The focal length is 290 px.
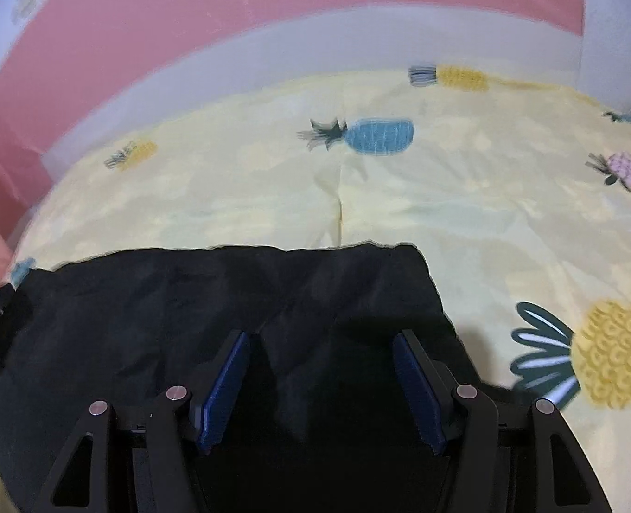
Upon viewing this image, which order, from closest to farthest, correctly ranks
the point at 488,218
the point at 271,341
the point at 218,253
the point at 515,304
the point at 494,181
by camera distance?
1. the point at 271,341
2. the point at 218,253
3. the point at 515,304
4. the point at 488,218
5. the point at 494,181

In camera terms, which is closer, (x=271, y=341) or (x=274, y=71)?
(x=271, y=341)

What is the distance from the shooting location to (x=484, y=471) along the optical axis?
4.0cm

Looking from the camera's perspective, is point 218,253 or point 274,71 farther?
point 274,71

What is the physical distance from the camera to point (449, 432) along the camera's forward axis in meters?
0.06

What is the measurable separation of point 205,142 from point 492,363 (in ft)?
1.81

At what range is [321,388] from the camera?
10.8 centimetres

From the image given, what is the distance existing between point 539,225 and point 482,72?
46.5cm

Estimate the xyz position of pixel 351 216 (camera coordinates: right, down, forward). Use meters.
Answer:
(0.037, -0.041, 0.294)

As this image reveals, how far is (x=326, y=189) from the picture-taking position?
329mm

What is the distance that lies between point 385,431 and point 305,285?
0.250ft

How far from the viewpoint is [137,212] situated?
0.41 meters

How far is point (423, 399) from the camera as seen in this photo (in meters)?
0.07

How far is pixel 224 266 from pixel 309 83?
0.53m

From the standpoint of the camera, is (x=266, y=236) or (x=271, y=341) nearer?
(x=271, y=341)

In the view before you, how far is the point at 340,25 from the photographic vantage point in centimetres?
43.7

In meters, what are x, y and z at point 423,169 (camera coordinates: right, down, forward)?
(0.132, -0.108, 0.324)

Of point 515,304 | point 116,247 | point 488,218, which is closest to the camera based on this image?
point 515,304

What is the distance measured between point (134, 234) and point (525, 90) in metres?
0.81

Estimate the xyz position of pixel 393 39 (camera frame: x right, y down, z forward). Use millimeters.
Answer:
(158, -448, 448)

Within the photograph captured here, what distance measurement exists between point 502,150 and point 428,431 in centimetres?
39.9

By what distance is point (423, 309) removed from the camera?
4.95 inches

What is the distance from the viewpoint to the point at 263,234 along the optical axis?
0.30 m
